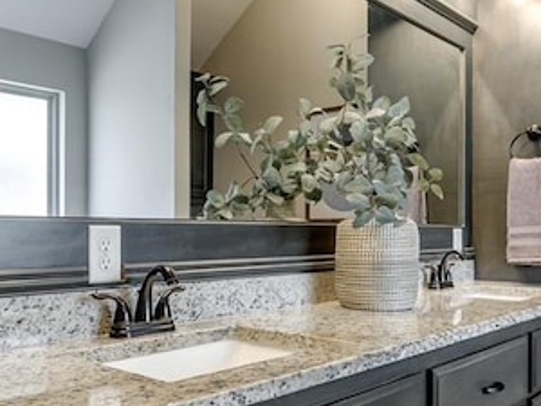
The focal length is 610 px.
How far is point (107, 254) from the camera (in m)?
1.299
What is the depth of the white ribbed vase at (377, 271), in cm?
173.0
